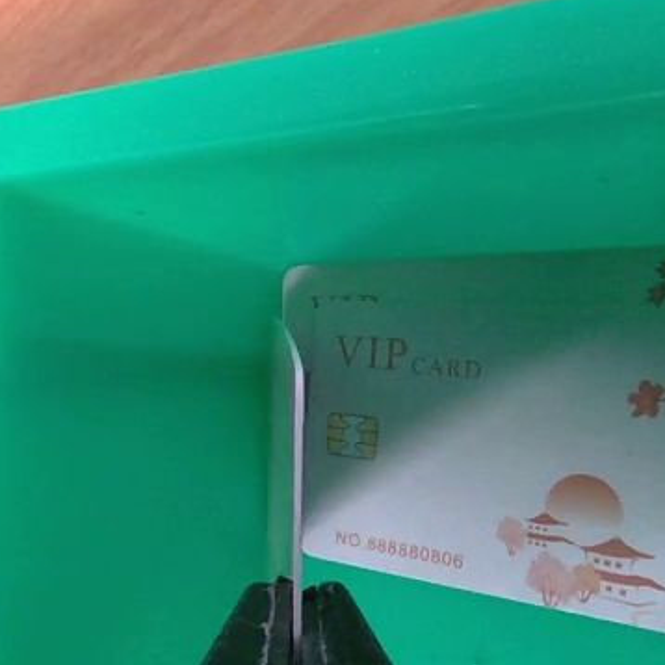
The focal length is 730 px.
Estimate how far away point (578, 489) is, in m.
0.13
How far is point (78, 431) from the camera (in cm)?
11.5
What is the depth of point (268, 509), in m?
0.16
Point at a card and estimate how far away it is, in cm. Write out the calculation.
Location: (580, 461)
Edge pixels: (534, 603), (555, 308)
Span in pixels = √((555 − 534)² + (603 − 308)²) = 296 px
Physical span ≈ 5.3 cm
Distance from the camera = focal length × physical span / span in pixels = 730 × 5.3 / 296 = 13.1 cm
